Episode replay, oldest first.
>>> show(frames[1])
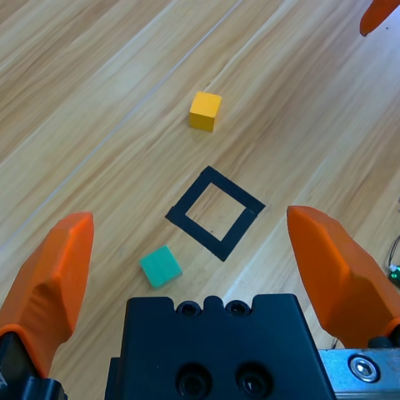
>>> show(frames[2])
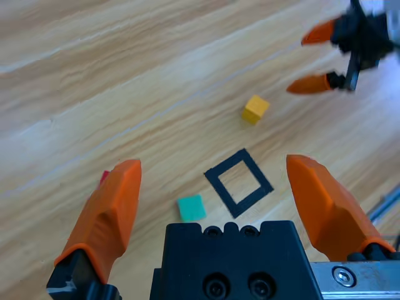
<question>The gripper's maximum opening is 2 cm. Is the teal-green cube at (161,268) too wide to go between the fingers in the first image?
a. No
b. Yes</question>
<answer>b</answer>
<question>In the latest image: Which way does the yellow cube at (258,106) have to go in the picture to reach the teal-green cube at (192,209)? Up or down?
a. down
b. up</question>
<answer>a</answer>
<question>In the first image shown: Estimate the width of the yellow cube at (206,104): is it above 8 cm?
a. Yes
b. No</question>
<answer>b</answer>
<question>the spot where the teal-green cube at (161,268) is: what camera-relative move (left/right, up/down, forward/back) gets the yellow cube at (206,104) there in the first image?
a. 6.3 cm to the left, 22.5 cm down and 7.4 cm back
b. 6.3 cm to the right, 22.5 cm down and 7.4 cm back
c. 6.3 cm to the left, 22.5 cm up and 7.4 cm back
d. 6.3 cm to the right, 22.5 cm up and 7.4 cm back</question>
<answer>a</answer>
